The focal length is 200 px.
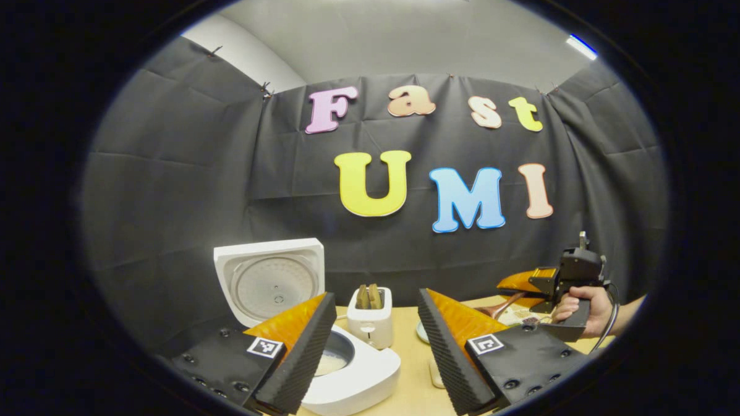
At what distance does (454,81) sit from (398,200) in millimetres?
871

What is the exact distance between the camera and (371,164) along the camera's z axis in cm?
90.5

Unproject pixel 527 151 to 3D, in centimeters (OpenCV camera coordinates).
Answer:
(80.7, -32.9, 73.4)

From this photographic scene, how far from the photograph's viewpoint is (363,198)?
887 millimetres

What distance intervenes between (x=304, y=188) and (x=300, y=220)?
0.586ft

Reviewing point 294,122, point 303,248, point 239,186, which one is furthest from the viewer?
point 294,122

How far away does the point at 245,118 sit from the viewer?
2.870ft

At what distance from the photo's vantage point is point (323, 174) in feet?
3.032

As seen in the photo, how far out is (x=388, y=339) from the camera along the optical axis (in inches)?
19.58

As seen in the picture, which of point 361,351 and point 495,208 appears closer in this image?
point 361,351

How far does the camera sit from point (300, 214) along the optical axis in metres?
0.913

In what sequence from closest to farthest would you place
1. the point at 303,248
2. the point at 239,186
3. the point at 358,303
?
the point at 303,248 → the point at 358,303 → the point at 239,186

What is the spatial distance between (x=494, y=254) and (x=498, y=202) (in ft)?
0.931

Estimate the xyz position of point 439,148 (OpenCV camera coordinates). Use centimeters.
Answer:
(32.6, -31.5, 84.3)

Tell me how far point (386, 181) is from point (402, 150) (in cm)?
18.5

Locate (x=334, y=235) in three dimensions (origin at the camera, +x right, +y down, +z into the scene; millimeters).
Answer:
(-164, 147, 896)

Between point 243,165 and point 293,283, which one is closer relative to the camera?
point 293,283

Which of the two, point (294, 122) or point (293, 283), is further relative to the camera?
point (294, 122)

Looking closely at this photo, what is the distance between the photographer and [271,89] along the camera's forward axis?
108.8 cm

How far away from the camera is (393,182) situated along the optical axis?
87.1 cm

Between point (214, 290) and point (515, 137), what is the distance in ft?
5.559

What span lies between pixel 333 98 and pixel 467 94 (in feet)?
2.500

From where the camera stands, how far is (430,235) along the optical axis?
0.847m
